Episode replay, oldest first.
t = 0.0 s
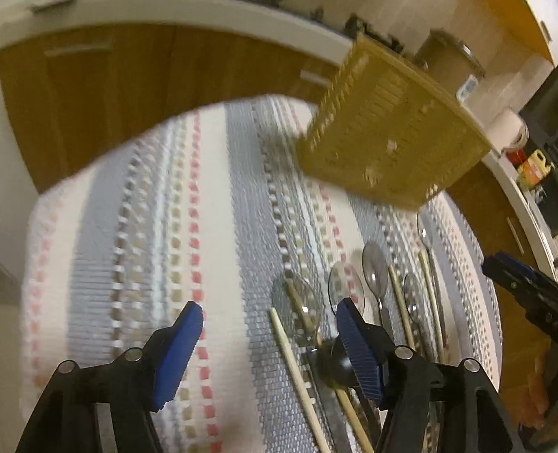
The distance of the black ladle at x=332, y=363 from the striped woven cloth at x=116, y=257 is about one hundred sixty-three millimetres.
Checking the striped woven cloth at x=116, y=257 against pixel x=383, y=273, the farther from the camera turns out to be pixel x=383, y=273.
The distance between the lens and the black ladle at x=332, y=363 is one hundred forty-five millimetres.
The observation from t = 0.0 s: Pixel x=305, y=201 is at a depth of two hundred thirty-three millimetres.
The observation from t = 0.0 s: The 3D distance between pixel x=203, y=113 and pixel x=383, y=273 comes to two hundred fifty-five millimetres.
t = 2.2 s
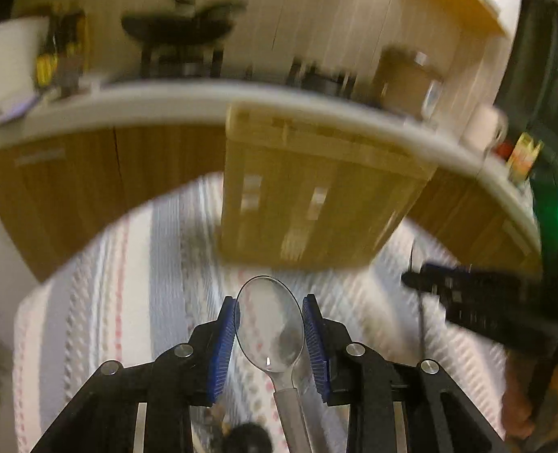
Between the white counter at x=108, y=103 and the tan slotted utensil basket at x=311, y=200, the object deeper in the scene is the white counter.
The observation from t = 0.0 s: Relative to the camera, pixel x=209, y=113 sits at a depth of two hundred fifty-four millimetres.
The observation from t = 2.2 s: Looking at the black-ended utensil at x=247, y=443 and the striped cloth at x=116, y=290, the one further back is the striped cloth.
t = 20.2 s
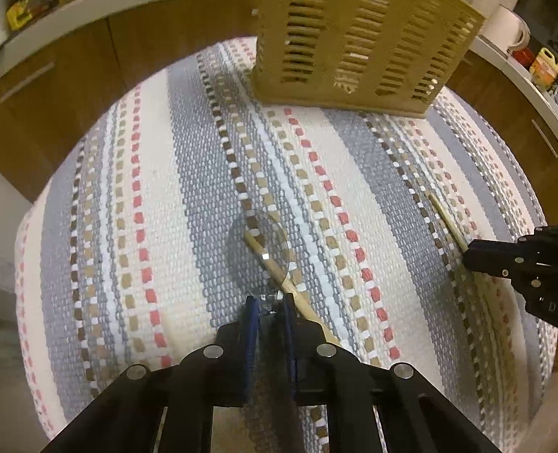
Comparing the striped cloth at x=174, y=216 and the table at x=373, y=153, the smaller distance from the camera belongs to the striped cloth.
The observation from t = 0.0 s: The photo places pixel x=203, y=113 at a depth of two hundred fifty-two millimetres.
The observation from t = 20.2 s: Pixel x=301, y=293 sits one hundred thirty-four millimetres from the camera.
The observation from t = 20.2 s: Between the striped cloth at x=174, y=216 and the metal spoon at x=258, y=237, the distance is fifty-five millimetres.
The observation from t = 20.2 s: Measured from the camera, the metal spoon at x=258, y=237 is one hundred forty-five millimetres away.
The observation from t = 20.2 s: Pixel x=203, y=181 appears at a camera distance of one hundred fifty-seven millimetres.
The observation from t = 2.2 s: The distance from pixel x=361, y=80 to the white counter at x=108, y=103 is one thousand twenty-five millimetres.
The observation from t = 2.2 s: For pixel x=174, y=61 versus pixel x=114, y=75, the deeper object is pixel x=174, y=61.
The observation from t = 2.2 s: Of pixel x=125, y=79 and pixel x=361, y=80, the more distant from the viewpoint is pixel x=361, y=80.
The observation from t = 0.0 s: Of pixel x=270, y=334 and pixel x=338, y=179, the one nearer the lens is pixel x=270, y=334.
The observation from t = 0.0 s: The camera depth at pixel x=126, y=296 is one hundred thirty-five millimetres.
